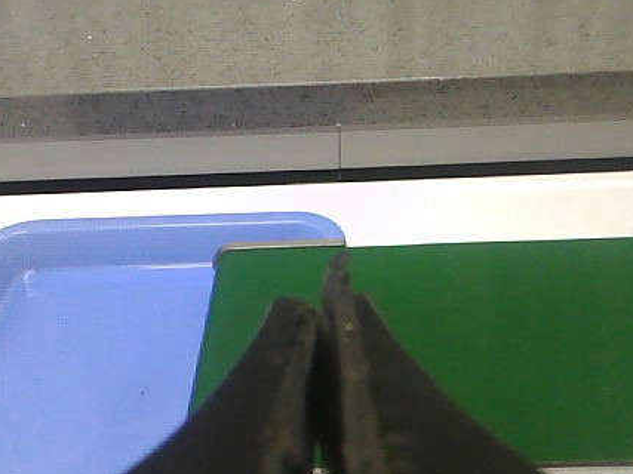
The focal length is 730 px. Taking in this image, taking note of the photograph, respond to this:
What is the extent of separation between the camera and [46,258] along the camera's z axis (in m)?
0.525

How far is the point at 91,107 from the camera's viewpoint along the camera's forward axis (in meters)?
0.560

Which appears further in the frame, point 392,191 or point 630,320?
point 392,191

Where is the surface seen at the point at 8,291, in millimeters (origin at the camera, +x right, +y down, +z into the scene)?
(-213, 37, 513)

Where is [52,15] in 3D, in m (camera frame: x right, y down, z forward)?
(-0.250, -0.210, 0.683)

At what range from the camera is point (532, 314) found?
0.385 meters

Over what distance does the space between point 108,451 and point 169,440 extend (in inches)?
14.49

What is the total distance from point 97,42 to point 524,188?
38.4 centimetres

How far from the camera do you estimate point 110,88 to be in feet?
1.822

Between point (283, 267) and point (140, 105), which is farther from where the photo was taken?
point (140, 105)

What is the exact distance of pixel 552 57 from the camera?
0.570 metres

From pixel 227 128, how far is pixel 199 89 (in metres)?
0.040

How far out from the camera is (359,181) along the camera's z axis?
612mm

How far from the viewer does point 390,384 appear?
0.085 m

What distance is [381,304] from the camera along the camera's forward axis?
396mm

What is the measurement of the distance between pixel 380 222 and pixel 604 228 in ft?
0.546

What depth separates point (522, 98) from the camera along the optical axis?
560 mm

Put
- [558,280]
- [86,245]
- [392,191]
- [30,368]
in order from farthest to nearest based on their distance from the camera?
[392,191], [86,245], [30,368], [558,280]

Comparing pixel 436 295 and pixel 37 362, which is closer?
pixel 436 295

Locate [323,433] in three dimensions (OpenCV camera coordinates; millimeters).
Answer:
(1, 29, 113)

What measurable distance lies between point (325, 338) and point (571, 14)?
2.023 feet

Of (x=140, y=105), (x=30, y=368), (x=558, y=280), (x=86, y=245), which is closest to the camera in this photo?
(x=558, y=280)

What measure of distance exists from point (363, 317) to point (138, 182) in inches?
20.92
